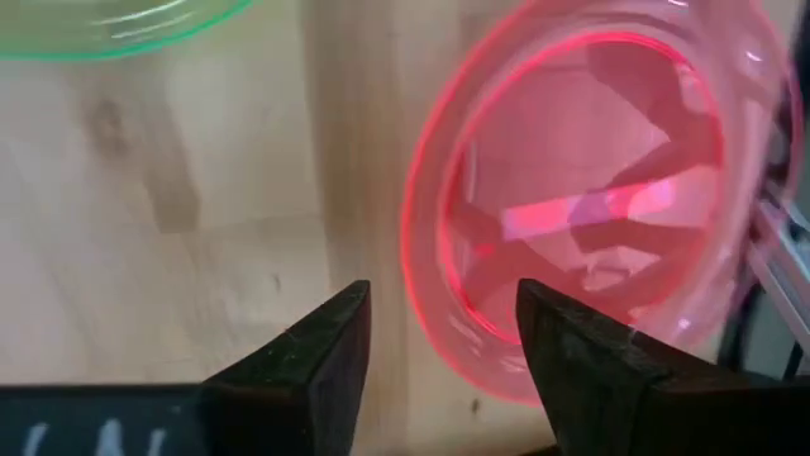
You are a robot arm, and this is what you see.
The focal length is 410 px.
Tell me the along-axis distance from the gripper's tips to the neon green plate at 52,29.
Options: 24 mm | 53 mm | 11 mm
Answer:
11 mm
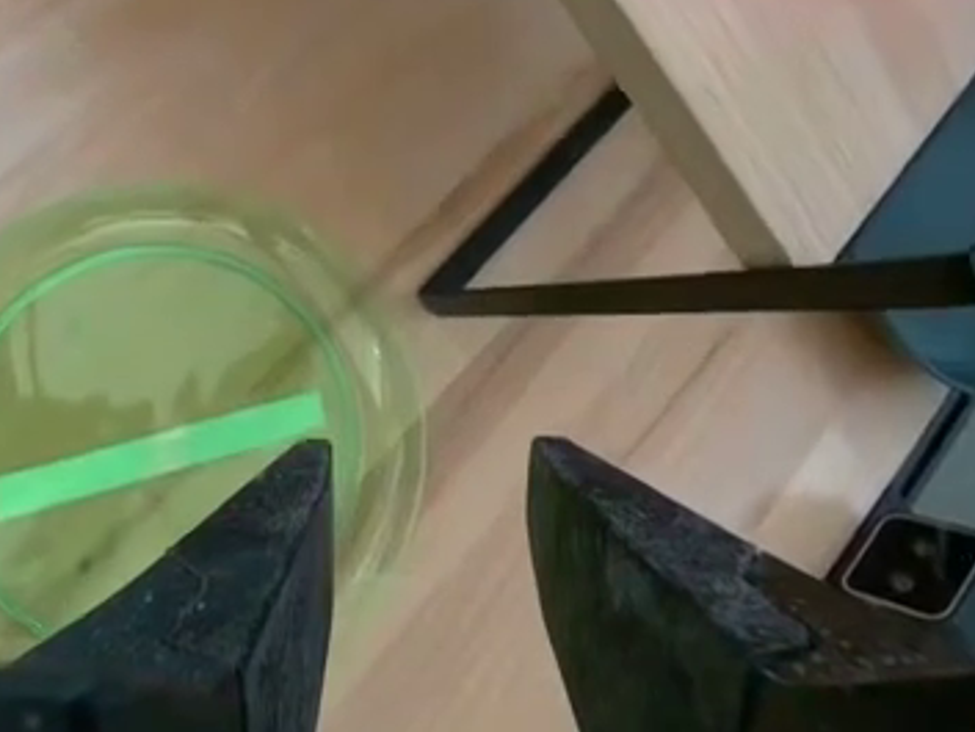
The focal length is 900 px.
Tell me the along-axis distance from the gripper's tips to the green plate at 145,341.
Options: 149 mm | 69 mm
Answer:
149 mm
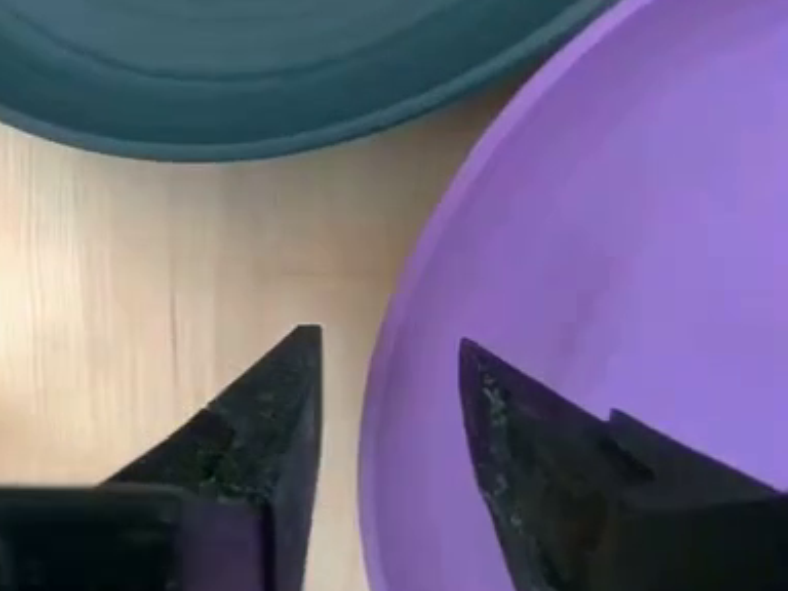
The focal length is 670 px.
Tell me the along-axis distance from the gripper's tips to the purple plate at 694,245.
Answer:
7 mm.
